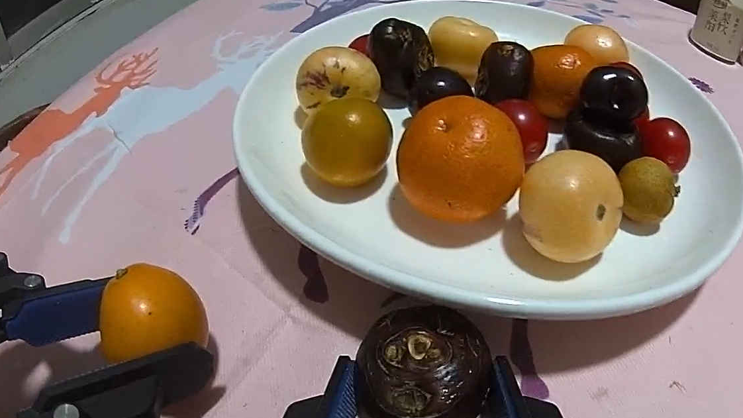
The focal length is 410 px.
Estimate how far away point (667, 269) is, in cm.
12.8
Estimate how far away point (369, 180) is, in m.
0.173
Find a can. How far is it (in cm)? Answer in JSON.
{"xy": [718, 22], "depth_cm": 30.6}
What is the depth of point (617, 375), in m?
0.129
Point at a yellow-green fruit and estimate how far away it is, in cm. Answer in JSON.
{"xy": [346, 140], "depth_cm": 14.7}
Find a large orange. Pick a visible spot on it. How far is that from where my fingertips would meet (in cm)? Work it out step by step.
Where the fingertips would meet: at (428, 377), depth ≈ 12.9 cm
Large orange: at (460, 156), depth ≈ 13.1 cm
Ahead = object depth - fingertip depth = 13.1 - 12.9 = 0.2 cm
Right of the fingertips ≈ 1.0 cm
Down from the fingertips ≈ -7.2 cm
Straight-line distance = sqrt(ahead^2 + right^2 + down^2) = sqrt(0.2^2 + 1.0^2 + (-7.2)^2) = 7.3 cm
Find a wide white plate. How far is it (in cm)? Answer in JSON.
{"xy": [707, 185], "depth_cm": 16.2}
